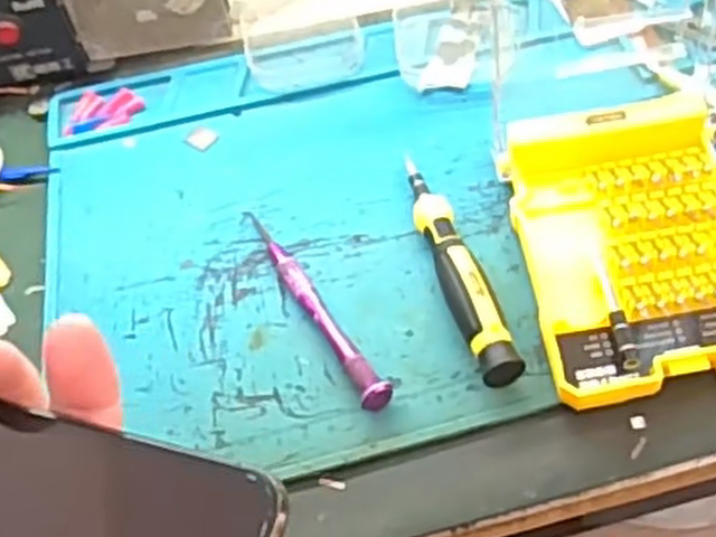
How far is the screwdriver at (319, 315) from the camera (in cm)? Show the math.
Edges: (258, 217), (385, 408)
Actual size across the line of sight ≈ 10.1 cm
Size in the image = √((385 − 258)² + (408 − 217)²) = 229 px
Focal length ≈ 890 px
Distance from the camera = focal length × actual size / size in the image = 890 × 10.1 / 229 = 39.3 cm
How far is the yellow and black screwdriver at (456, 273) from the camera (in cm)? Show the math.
Edges: (406, 160), (511, 384)
Actual size across the line of sight ≈ 11.0 cm
Size in the image = √((511 − 406)² + (384 − 160)²) = 247 px
Distance from the camera = focal length × actual size / size in the image = 890 × 11.0 / 247 = 39.6 cm
